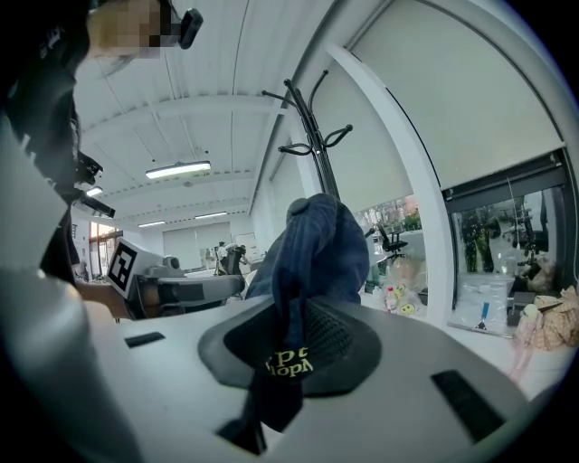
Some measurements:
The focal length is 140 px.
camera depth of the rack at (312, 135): 16.9 in
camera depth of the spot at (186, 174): 98.9 in
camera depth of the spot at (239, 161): 105.5 in
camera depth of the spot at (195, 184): 107.1 in
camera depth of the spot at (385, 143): 26.1 in
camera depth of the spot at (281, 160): 94.9 in
